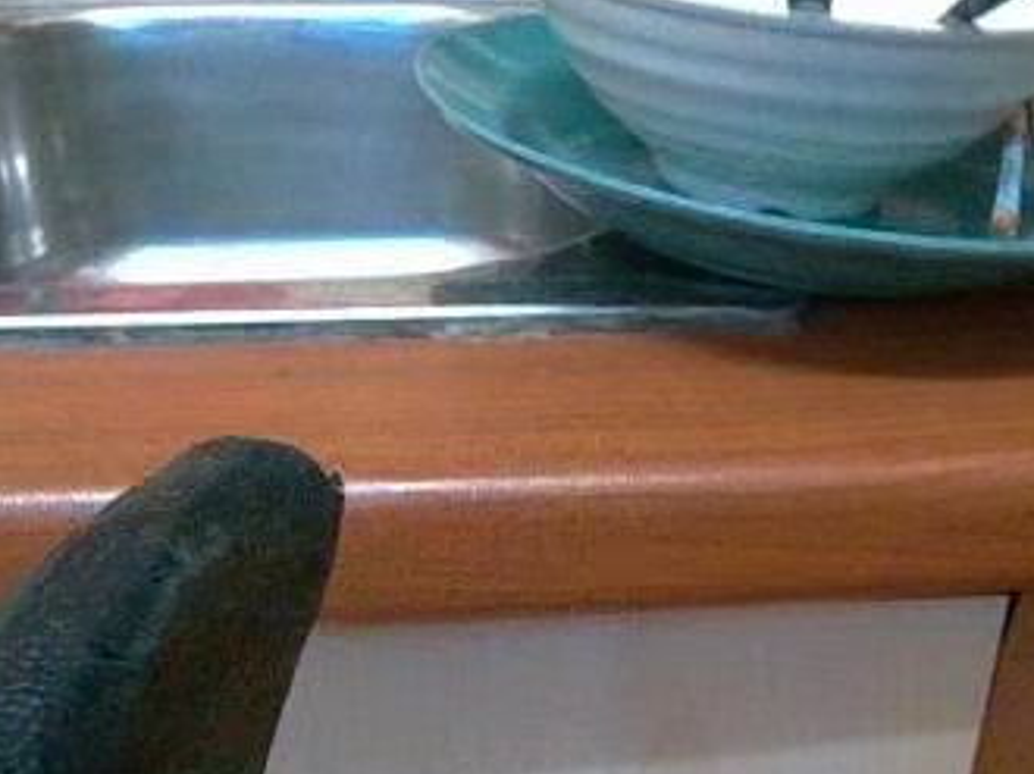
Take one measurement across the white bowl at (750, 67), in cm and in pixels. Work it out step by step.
Real span: about 12.1 cm
Edges: (566, 47), (1023, 99)
Apparent span = sqrt((1023 - 566)^2 + (99 - 47)^2) = 460 px
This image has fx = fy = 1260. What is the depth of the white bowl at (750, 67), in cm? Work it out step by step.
Distance from the camera = focal length * real span / apparent span = 1260 * 12.1 / 460 = 33.1 cm
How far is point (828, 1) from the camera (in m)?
0.284
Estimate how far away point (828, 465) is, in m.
0.263
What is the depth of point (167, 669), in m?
0.071
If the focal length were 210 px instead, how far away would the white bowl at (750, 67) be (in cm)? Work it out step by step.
Distance from the camera = focal length * real span / apparent span = 210 * 12.1 / 460 = 5.5 cm
